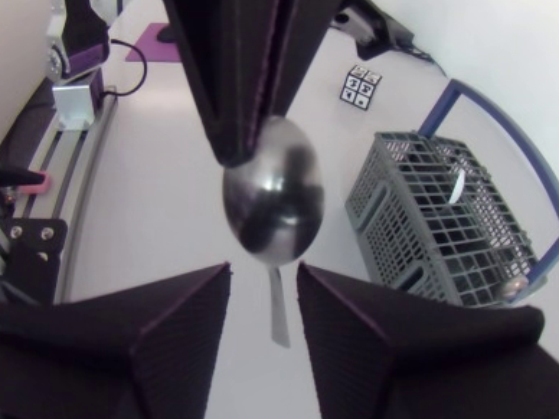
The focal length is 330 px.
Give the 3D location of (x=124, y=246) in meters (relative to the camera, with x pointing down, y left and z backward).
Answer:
(0.044, 0.169, -0.331)

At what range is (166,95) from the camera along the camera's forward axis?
1.713 feet

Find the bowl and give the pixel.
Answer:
[274,205]

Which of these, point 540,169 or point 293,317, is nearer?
point 540,169

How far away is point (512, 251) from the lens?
10.73 inches

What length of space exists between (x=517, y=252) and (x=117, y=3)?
295.7cm

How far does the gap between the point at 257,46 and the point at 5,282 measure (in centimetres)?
25.8

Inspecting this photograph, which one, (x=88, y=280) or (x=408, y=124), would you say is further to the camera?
(x=408, y=124)

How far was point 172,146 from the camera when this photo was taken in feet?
1.460

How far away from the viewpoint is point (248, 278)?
0.339 meters

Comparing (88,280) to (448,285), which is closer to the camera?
(448,285)

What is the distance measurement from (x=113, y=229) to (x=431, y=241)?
33.0 cm

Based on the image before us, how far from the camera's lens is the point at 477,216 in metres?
0.289

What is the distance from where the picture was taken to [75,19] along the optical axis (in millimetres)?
286

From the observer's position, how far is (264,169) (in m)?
0.089

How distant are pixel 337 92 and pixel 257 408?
22.97 inches

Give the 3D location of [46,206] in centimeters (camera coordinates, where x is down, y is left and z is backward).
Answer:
(0.2, 25.2, -29.2)

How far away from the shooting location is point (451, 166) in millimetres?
336
